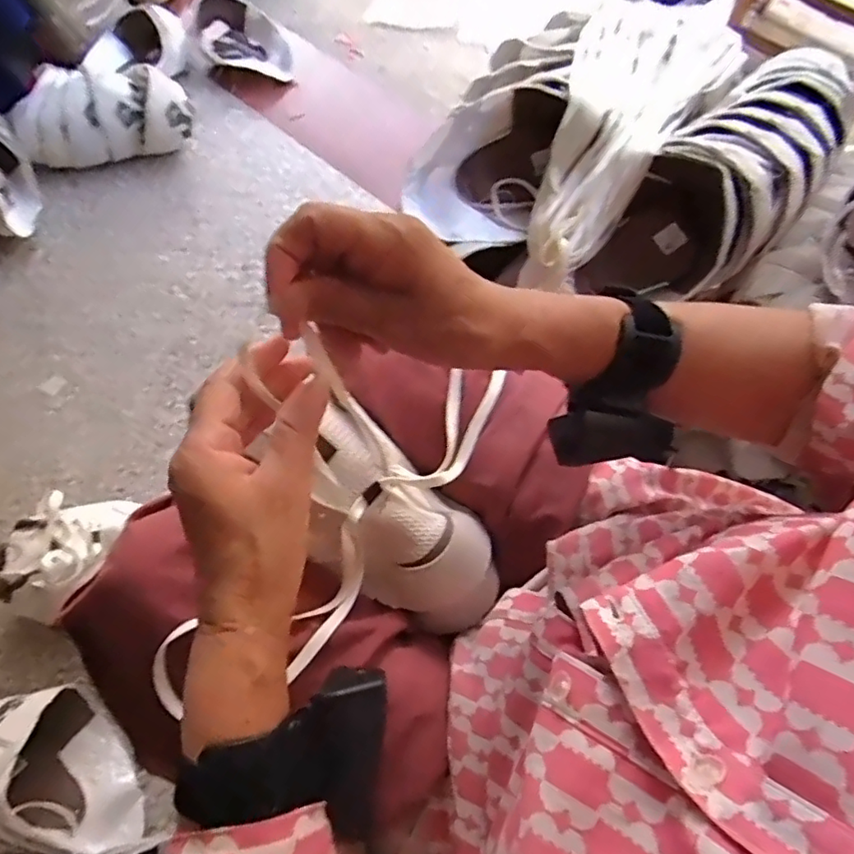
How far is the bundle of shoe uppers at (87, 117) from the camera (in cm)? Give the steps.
Opposite edges: (6, 120), (192, 112)
Actual size ≈ 34.4 cm
Apparent size = √((192 − 6)² + (120 − 112)²) = 186 px
Focal length ≈ 590 px
Depth = focal length × actual size / apparent size = 590 × 34.4 / 186 = 109.1 cm
